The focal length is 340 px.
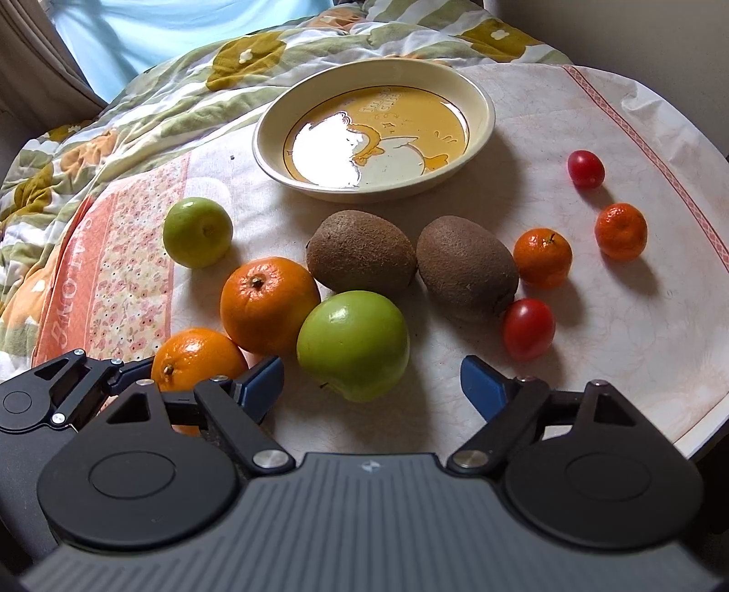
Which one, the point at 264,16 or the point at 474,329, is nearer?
the point at 474,329

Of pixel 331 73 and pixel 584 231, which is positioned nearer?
pixel 584 231

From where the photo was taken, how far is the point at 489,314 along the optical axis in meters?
0.174

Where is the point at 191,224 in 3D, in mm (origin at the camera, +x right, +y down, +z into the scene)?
(-123, -38, 211)

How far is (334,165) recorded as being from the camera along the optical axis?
10.45 inches

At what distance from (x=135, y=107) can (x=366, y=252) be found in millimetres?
1218

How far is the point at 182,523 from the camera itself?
0.035m

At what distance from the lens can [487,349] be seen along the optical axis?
184mm

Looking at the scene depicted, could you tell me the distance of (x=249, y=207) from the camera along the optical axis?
26.7 cm

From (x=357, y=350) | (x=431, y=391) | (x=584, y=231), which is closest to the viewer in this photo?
(x=357, y=350)

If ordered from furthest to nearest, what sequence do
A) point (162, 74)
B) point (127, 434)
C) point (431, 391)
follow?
1. point (162, 74)
2. point (431, 391)
3. point (127, 434)

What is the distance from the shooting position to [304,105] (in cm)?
30.4

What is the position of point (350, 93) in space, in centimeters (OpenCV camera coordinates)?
(-1.9, -19.4, 31.5)

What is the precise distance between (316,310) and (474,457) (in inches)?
4.75

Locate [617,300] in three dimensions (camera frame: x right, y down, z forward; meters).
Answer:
(0.165, 0.013, 0.181)

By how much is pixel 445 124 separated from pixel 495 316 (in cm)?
17.8

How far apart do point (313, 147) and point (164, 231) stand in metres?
0.145

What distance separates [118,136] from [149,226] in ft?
2.643

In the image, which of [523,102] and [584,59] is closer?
[523,102]

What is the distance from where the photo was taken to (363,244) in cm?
18.6

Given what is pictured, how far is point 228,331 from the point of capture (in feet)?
0.596

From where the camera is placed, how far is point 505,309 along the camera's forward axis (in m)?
0.177

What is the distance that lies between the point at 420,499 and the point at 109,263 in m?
0.354
